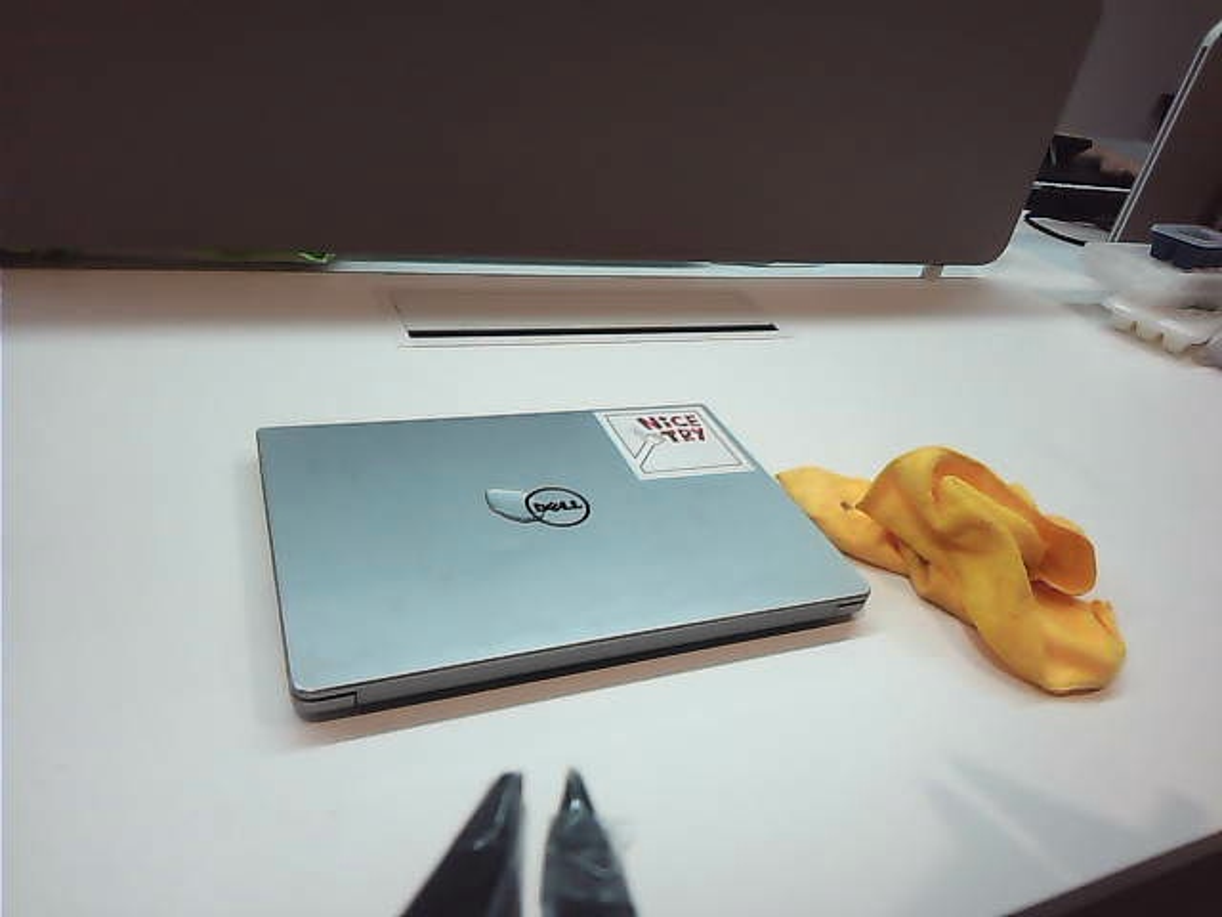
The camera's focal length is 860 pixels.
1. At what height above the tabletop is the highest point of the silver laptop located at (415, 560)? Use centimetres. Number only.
2.2
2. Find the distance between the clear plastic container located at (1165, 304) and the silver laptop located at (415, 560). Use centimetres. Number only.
97.5
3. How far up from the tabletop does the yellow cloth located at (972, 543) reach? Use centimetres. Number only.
6.6
